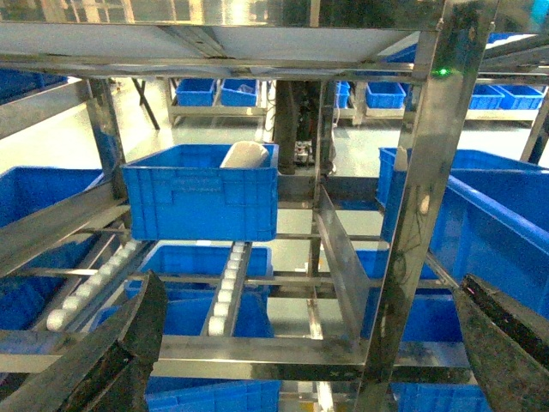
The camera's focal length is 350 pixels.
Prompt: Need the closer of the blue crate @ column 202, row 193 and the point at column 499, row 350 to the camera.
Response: the point at column 499, row 350

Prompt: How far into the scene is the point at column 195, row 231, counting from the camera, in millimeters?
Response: approximately 738 millimeters

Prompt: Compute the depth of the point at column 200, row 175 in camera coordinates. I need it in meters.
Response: approximately 0.691 meters

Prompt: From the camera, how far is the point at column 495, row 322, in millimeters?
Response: approximately 81 millimeters

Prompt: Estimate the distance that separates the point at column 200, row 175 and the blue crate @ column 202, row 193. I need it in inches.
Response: approximately 1.5 inches

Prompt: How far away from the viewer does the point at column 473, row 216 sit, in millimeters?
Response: approximately 537 millimeters

